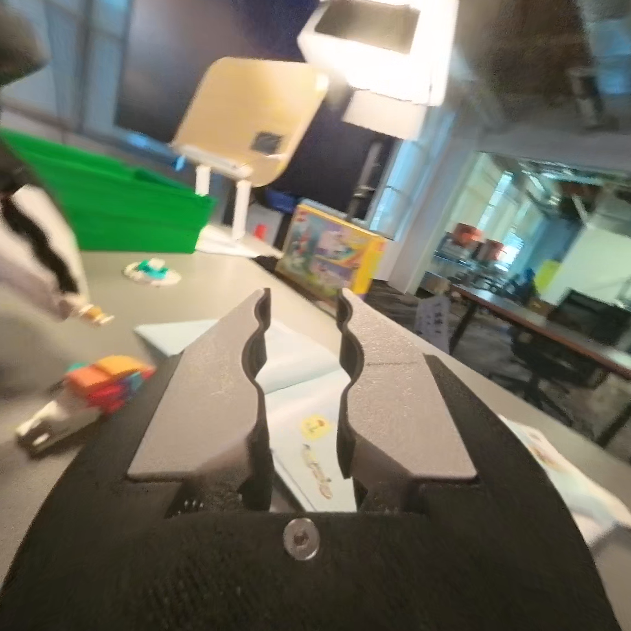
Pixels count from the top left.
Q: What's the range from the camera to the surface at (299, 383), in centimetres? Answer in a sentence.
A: In camera coordinates, the surface at (299, 383) has a depth of 29.6 cm.
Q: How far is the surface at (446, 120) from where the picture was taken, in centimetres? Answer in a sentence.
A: Seen from the camera, the surface at (446, 120) lies at a depth of 493.7 cm.
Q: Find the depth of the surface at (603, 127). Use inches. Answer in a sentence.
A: The distance from the camera to the surface at (603, 127) is 154.1 in.
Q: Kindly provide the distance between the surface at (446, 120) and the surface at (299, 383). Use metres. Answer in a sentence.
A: The distance of the surface at (446, 120) from the surface at (299, 383) is about 5.883 m.
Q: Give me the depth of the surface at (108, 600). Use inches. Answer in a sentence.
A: The surface at (108, 600) sits 1.7 in from the camera.
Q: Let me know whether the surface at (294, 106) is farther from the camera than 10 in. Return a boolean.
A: True
